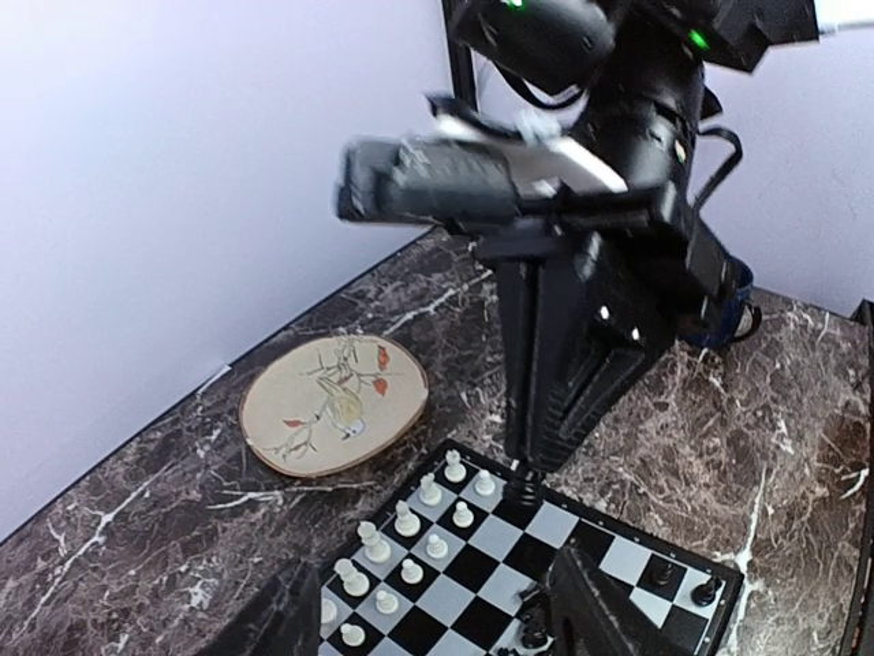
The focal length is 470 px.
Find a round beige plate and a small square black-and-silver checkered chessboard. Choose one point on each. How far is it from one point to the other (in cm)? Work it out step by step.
Round beige plate: at (342, 397), depth ≈ 48.8 cm
Small square black-and-silver checkered chessboard: at (462, 608), depth ≈ 29.0 cm
Gap in the image plane ≈ 16.9 cm
Depth gap = 48.8 − 29.0 = 19.8 cm
Straight-line distance = √(gap in the image plane² + depth gap²) = √(16.9² + 19.8²) = 26.0 cm
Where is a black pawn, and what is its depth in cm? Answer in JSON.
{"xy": [705, 593], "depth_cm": 25.0}
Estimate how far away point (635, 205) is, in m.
0.141
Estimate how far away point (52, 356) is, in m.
0.408
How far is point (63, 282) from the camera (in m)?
0.400
